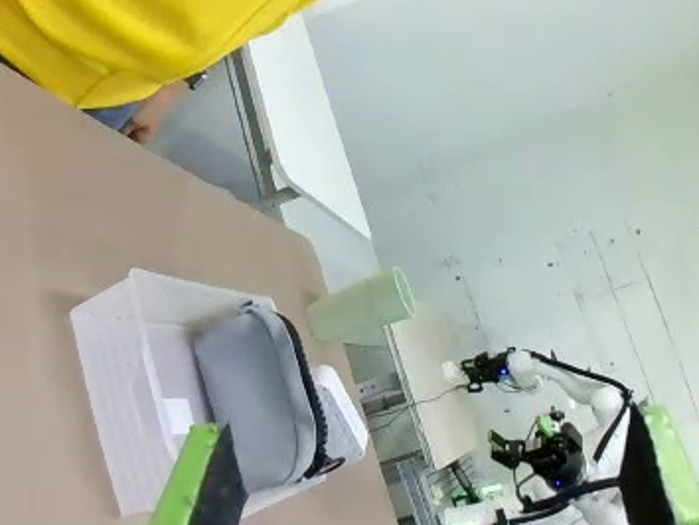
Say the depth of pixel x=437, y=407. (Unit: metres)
1.96 m
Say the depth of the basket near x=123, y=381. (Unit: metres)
0.54 m
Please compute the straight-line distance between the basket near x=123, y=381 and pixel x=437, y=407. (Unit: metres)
1.51 m
